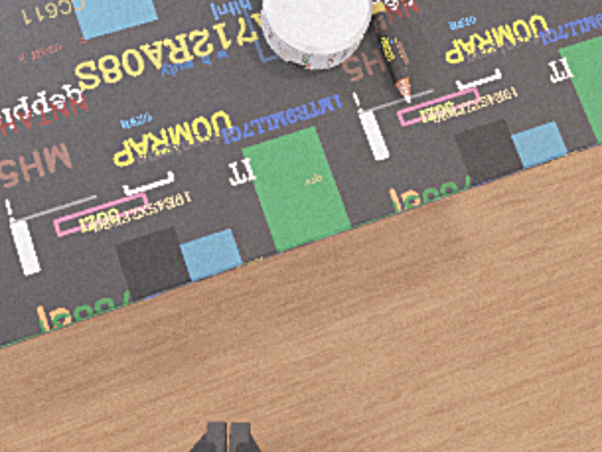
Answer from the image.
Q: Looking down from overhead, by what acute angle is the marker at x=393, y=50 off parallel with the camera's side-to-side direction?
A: 72 degrees
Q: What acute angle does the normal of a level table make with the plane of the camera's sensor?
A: 77 degrees
